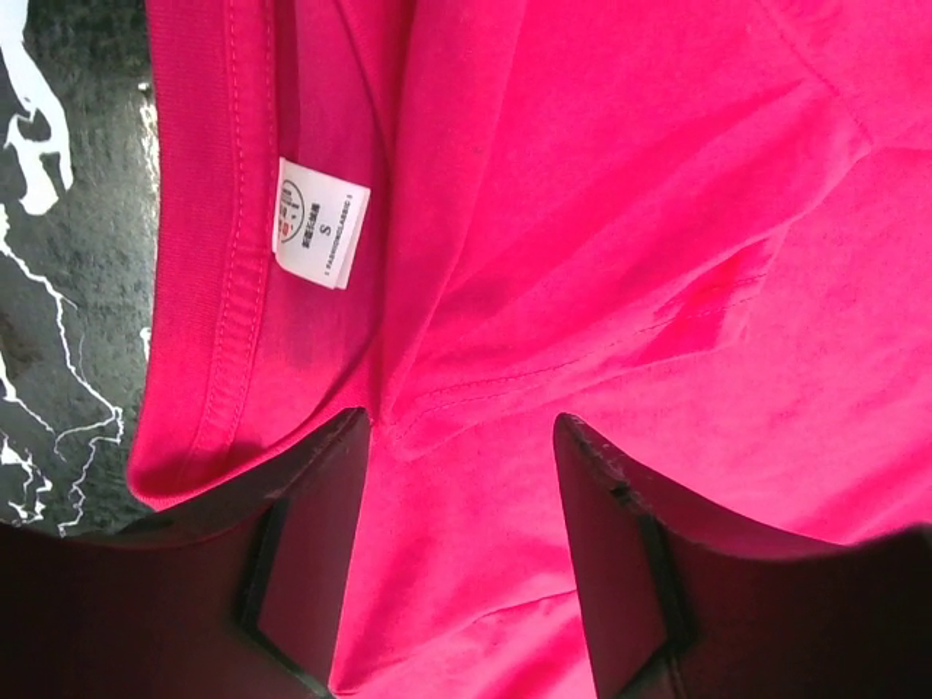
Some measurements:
After a pan to centre the cloth seen at column 648, row 214 that goes twice as far as needed, on which side of centre does the cloth seen at column 648, row 214 end up, left or right?
Left
If you stood in front of the camera, facing it, which way, right or left, would you turn your head to look straight at the cloth seen at column 648, row 214?
Left
